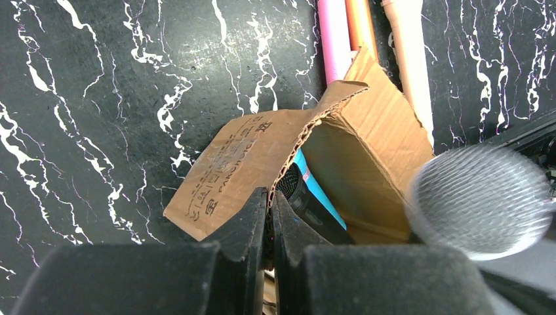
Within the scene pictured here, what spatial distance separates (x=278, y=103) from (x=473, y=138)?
1.134ft

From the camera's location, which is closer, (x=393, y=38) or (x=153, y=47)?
(x=153, y=47)

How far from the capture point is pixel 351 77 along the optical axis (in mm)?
233

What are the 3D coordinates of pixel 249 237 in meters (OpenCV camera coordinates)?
(-0.007, 0.022, 0.083)

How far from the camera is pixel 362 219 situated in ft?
1.166

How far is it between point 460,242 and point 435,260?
19.2 cm

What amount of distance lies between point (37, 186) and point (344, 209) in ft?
1.159

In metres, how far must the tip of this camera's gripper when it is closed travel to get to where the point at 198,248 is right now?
0.116

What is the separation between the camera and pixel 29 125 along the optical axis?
29.0 centimetres

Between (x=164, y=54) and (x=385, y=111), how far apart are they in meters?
0.240

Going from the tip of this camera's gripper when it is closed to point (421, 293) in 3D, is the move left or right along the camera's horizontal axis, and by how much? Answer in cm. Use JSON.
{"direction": "right", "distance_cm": 1.8}

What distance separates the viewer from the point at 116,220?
33.2cm

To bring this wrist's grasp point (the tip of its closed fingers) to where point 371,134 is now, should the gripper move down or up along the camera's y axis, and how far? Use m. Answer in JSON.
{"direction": "up", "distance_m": 0.040}

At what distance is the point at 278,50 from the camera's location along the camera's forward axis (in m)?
0.348

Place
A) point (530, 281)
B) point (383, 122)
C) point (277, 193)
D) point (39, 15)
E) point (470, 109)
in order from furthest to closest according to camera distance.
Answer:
point (530, 281) → point (470, 109) → point (39, 15) → point (383, 122) → point (277, 193)

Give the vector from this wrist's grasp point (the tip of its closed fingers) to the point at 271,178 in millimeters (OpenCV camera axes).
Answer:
(1, -8, 5)

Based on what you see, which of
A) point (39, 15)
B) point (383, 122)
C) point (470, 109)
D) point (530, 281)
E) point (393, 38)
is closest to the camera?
point (383, 122)

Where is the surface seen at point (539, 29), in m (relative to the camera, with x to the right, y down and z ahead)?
(0.439, -0.215, 0.463)

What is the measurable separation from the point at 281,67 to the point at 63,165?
27.2 cm

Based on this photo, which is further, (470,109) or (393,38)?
(470,109)

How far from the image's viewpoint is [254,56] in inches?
13.43

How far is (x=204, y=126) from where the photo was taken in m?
0.340

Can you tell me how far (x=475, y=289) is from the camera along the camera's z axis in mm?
31

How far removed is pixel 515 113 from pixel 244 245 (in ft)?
1.972

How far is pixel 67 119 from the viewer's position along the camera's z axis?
0.298m

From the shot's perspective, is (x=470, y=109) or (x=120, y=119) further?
(x=470, y=109)

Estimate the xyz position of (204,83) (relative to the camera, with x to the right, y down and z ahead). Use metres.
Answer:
(-0.080, -0.089, 0.331)
